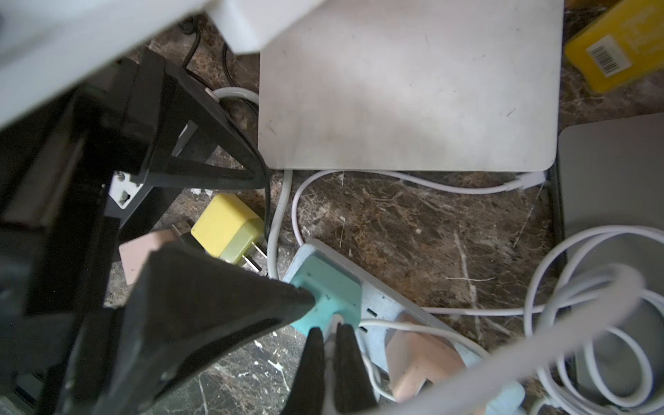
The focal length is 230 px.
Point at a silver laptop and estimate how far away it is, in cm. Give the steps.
Location: (409, 82)
Opposite edges: (260, 83), (559, 86)
Size in pixels = √((559 − 260)² + (86 − 83)²) = 299 px
Actual size ≈ 21.1 cm
Distance from the camera = focal length × actual size ÷ size in pixels = 230 × 21.1 ÷ 299 = 16.2 cm
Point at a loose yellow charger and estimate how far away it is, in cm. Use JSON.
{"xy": [227, 230], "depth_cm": 17.6}
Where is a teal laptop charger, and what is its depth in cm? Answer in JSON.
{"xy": [330, 291], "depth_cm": 11.7}
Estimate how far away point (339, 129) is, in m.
0.17
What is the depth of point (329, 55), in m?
0.17
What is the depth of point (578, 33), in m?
0.15
